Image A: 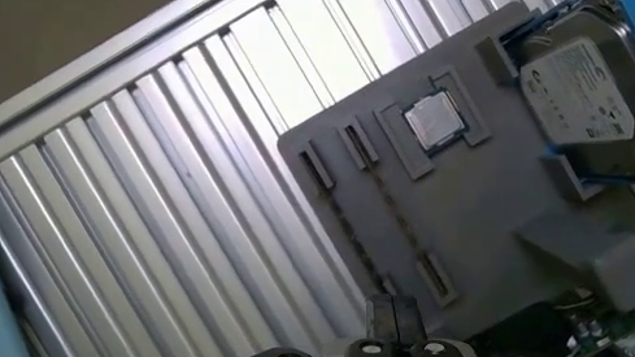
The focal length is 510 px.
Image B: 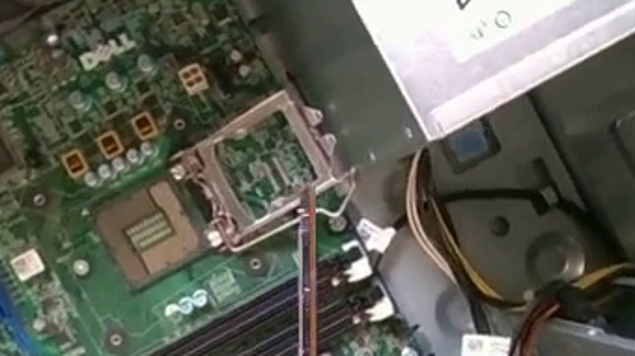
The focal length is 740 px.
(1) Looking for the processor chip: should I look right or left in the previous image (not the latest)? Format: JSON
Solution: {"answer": "right"}
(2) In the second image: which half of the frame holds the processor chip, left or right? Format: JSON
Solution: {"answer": "left"}
